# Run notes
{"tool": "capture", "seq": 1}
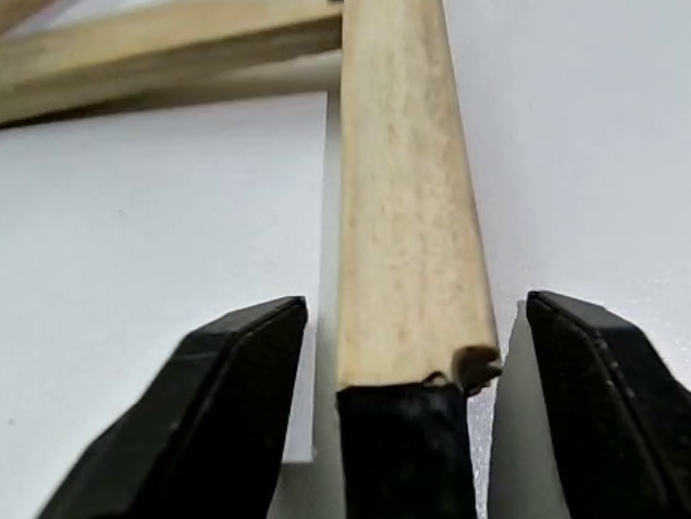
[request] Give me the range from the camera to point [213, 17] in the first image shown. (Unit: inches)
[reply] About 5.7 in.
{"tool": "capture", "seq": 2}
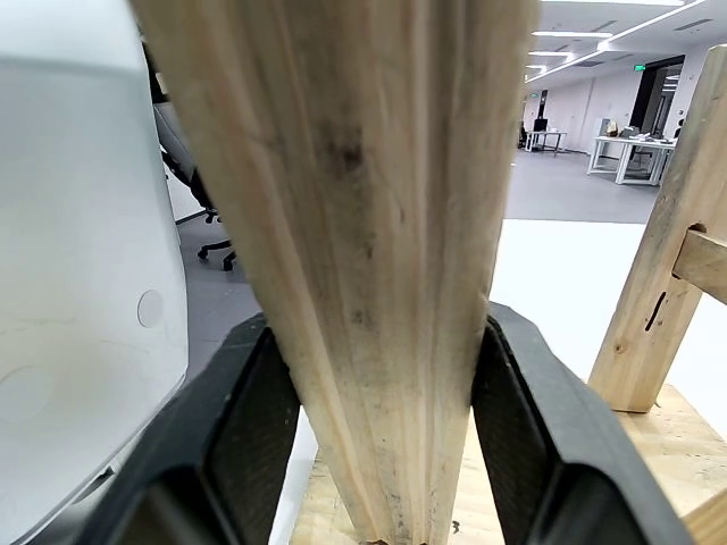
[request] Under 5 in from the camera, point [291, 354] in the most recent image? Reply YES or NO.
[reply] YES.
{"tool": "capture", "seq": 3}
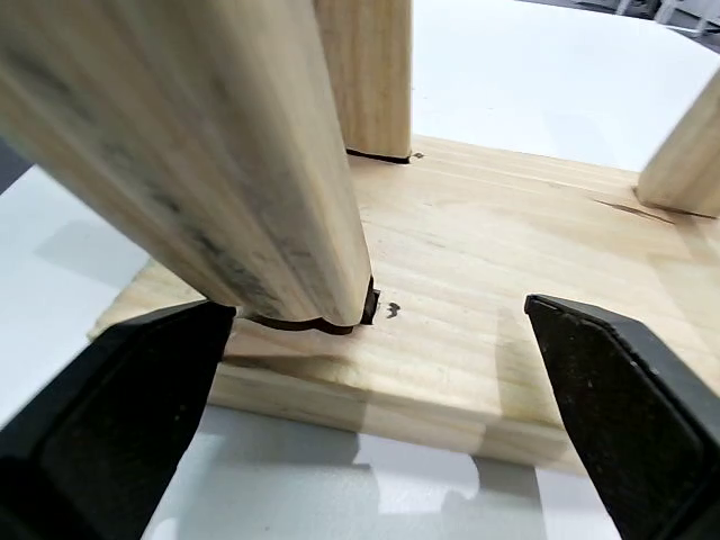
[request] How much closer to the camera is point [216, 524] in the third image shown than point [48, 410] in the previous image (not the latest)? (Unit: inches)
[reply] 2.0 in.
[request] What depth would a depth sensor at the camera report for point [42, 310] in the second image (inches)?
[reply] About 5.4 in.
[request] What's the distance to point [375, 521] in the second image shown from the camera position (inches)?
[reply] About 4.6 in.
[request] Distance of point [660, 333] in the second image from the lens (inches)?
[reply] About 8.7 in.
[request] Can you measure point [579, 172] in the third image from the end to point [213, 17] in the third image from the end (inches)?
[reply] About 4.6 in.
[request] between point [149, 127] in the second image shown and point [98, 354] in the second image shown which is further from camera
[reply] Point [149, 127] in the second image shown.
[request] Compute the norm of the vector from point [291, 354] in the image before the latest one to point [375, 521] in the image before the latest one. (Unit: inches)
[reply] About 3.1 in.
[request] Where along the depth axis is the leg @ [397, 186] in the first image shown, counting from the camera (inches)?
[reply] About 3.5 in.
